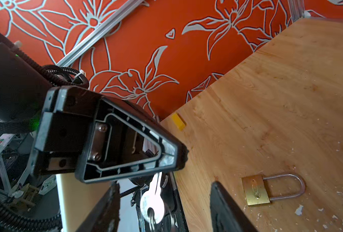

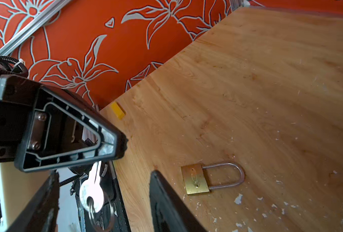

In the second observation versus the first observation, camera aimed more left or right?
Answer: Right.
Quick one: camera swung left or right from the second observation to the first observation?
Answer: Left.
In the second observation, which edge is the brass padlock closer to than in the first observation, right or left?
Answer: Left.
